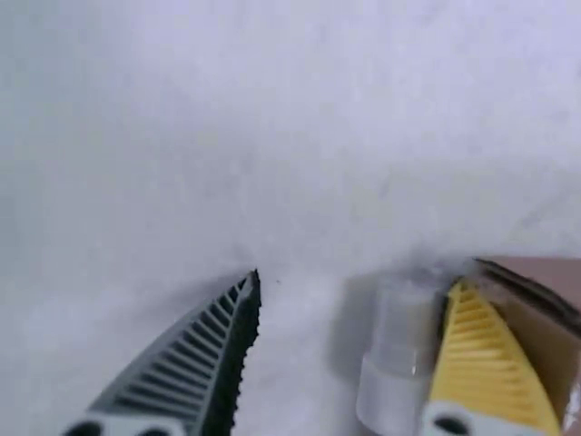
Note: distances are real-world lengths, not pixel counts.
The direct distance between the spot at pixel [533, 56] and the spot at pixel [90, 343] works out to 6 in.
The camera sees the spot at pixel [123, 322] at a depth of 5 in.
The distance from the camera to the spot at pixel [121, 52] is 4 in.
The spot at pixel [345, 213] lies at roughly 5 in from the camera.
The picture puts the spot at pixel [113, 343] at a depth of 5 in.
Along the camera's viewing axis, the spot at pixel [279, 174] is 4 in out.
